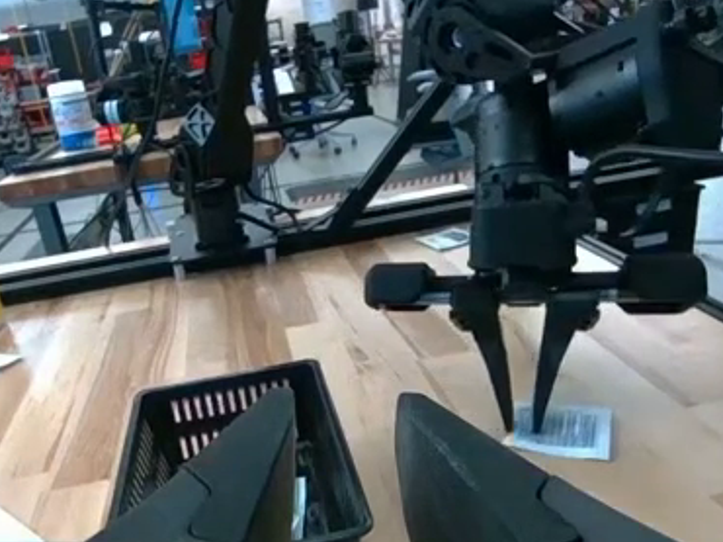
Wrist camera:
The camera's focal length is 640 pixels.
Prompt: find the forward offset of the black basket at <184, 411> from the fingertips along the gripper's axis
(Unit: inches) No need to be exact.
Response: 10

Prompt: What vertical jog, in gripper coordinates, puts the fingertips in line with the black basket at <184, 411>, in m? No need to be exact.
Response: down 0.13

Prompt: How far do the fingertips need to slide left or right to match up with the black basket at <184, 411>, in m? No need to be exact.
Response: left 0.08

